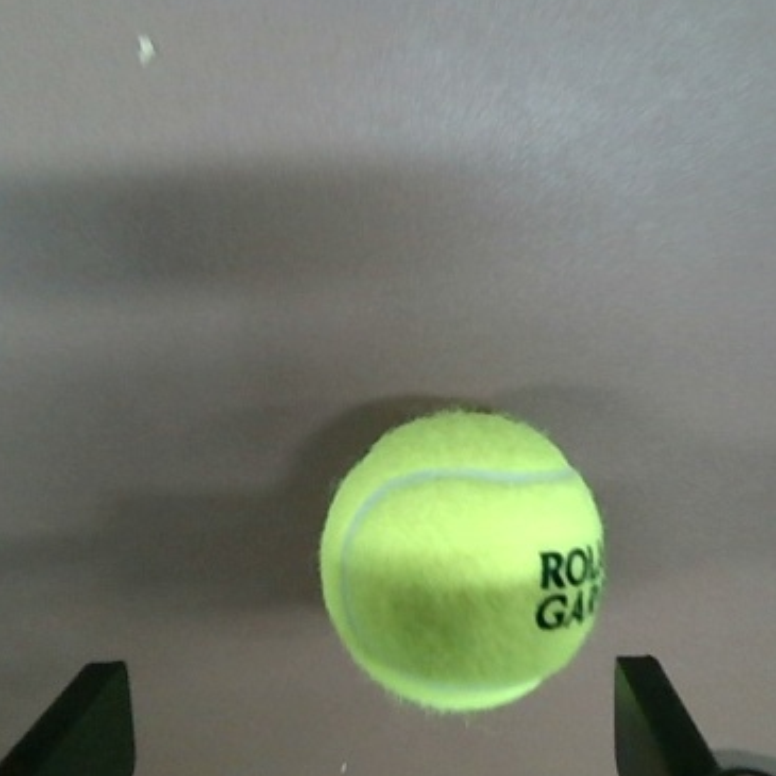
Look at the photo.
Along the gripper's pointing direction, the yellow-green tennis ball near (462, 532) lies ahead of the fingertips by 0.9 cm.
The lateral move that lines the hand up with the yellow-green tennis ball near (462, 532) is 1.8 cm right.
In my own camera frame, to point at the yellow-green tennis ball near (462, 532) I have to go up.
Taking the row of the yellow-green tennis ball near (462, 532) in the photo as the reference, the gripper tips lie below it.
